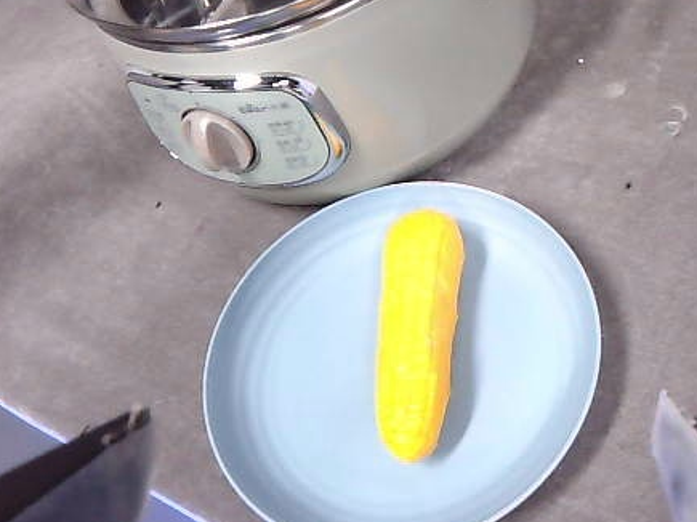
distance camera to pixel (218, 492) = 0.372 m
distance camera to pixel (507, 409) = 0.340 m
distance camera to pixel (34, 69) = 0.648 m
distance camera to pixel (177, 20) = 0.473 m
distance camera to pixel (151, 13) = 0.444 m
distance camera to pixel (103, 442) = 0.112 m
